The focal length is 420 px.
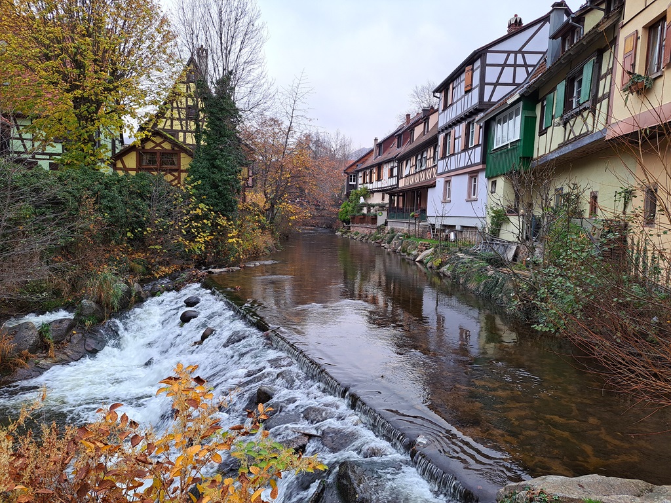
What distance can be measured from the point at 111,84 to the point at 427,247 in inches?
640

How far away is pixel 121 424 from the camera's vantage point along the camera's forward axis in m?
3.09

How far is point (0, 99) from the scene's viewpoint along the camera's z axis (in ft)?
35.6

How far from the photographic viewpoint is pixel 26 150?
37.7 feet

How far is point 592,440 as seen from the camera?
16.8ft

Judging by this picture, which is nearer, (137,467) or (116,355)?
(137,467)

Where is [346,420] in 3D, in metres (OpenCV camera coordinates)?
(0.15, 2.34, 5.81)

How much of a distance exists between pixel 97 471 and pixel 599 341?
191 inches

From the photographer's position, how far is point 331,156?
250 ft

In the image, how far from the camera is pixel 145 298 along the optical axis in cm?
1292

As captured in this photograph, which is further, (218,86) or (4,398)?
(218,86)

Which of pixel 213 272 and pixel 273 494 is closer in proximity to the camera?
pixel 273 494

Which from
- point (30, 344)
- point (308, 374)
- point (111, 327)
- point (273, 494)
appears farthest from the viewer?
point (111, 327)

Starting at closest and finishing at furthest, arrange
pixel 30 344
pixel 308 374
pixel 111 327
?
pixel 308 374 < pixel 30 344 < pixel 111 327

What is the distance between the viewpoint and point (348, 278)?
16.6 meters

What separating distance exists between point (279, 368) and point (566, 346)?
5.97 meters

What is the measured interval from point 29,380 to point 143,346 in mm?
2650

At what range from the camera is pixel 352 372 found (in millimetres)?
7152

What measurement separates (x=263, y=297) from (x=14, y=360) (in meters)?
6.06

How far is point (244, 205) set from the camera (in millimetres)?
21250

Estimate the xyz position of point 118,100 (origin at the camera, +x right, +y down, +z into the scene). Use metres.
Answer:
(-8.28, -5.76, 15.98)

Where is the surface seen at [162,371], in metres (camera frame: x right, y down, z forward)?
(-3.73, 2.58, 9.04)

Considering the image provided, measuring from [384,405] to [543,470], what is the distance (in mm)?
2125
